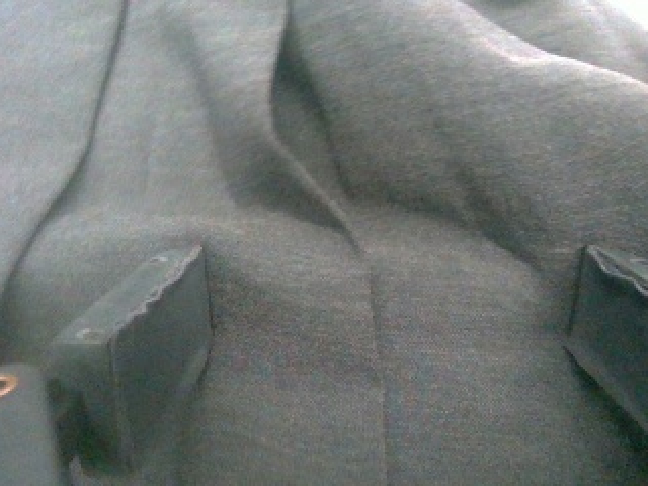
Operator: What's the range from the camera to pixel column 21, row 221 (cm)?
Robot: 10.6
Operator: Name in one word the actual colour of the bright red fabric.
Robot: Grey
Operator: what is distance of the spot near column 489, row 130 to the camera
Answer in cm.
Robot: 9.7
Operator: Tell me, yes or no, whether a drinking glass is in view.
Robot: No, it isn't.
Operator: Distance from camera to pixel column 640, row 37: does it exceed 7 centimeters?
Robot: Yes
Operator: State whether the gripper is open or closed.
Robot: It's open.
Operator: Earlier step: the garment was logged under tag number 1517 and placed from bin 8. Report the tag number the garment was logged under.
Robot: The garment was logged under tag number 1517.
